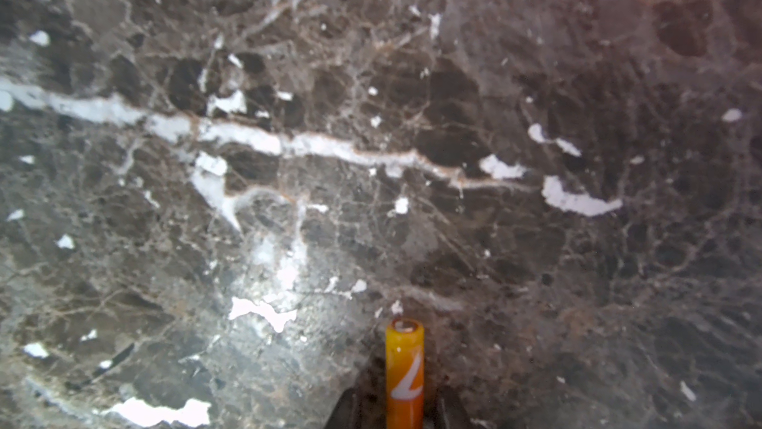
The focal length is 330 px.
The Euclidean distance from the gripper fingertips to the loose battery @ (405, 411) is 7 mm.
